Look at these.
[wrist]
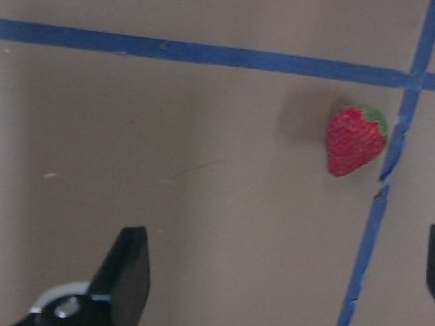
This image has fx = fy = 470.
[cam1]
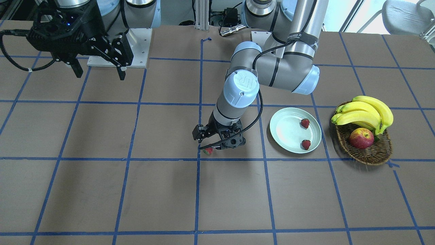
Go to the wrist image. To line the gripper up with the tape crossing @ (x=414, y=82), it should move 0.075 m right and 0.041 m up.
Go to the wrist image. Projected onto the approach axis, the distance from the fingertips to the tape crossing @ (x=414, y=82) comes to 0.110 m.
